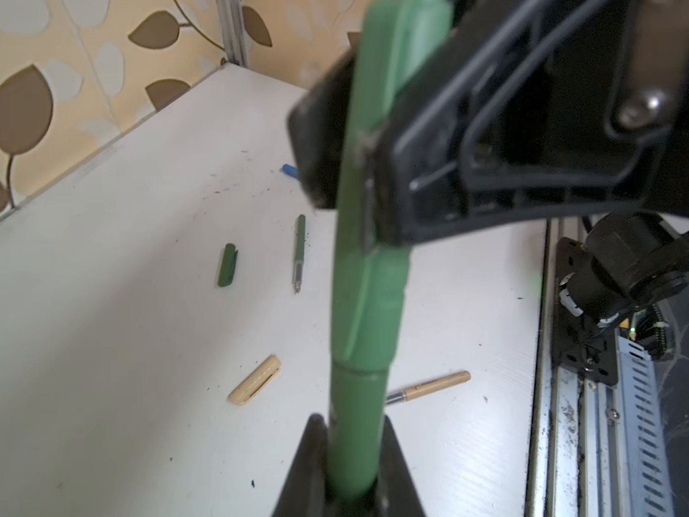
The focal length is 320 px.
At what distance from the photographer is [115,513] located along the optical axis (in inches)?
11.24

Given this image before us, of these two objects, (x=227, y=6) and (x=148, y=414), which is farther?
(x=227, y=6)

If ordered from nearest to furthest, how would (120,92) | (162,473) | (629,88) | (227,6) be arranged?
(629,88)
(162,473)
(120,92)
(227,6)

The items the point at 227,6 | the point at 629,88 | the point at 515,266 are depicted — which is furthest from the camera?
the point at 227,6

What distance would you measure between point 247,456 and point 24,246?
392 millimetres

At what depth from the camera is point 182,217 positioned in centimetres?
46.6

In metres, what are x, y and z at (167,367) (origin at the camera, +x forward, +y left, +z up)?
(0.353, 0.190, -0.109)

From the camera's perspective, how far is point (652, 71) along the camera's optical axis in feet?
0.198

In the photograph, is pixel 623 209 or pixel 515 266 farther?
pixel 515 266

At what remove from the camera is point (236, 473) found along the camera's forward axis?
12.05 inches

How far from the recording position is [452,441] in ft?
1.091

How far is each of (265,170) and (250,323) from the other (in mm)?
253

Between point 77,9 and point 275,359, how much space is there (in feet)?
1.783

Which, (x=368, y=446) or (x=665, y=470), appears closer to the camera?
(x=368, y=446)

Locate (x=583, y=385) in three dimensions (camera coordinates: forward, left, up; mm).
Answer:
(371, -274, -135)

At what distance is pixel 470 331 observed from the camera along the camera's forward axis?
40.0 centimetres

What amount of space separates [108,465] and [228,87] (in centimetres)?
62.1

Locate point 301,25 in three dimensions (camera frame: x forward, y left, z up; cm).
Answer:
(66.2, 9.0, 45.6)

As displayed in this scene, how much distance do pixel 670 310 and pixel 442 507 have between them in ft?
1.292

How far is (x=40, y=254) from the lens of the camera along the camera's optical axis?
1.371ft

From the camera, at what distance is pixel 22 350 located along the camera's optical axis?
0.353m

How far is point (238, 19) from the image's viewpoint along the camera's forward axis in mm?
695

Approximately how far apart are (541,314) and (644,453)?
0.514 ft
